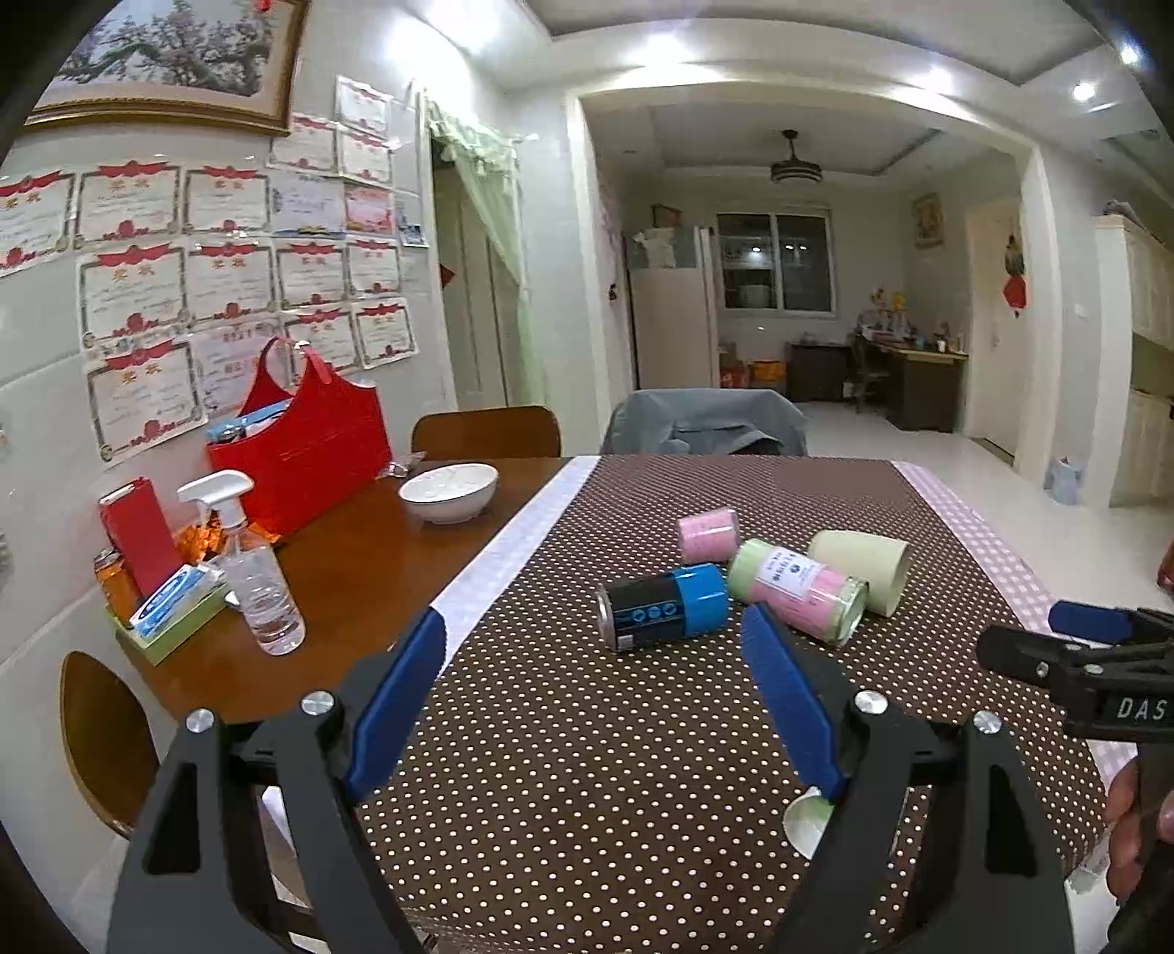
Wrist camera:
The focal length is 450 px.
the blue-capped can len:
11.9 cm
